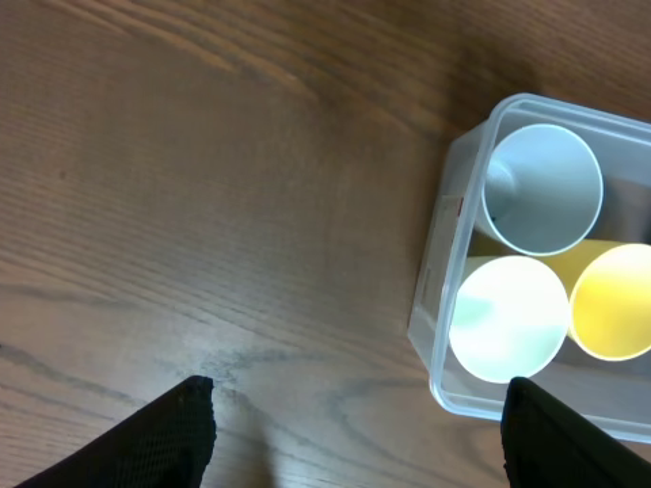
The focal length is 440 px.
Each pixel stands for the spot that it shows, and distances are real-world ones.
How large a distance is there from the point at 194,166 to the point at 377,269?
0.504ft

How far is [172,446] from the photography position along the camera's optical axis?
78 millimetres

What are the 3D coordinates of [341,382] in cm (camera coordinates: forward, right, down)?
(34.4, 1.3, 10.8)

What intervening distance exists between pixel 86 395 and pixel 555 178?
363mm

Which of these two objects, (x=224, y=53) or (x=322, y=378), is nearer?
(x=224, y=53)

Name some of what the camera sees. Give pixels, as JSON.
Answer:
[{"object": "container", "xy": [436, 271]}]

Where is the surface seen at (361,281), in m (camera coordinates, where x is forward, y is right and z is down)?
(0.338, 0.028, 0.029)

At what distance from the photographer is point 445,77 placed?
328 millimetres

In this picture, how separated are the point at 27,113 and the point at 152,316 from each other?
0.160 meters

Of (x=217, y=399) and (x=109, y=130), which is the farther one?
(x=217, y=399)

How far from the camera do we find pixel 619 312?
0.887ft

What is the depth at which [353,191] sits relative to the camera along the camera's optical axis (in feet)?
1.085

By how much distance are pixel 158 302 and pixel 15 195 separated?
0.387 feet

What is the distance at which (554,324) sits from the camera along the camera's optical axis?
0.835 ft

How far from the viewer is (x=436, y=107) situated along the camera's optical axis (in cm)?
33.0

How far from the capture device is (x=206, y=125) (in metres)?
0.318

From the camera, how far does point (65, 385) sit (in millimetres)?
326

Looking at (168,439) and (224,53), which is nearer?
(168,439)
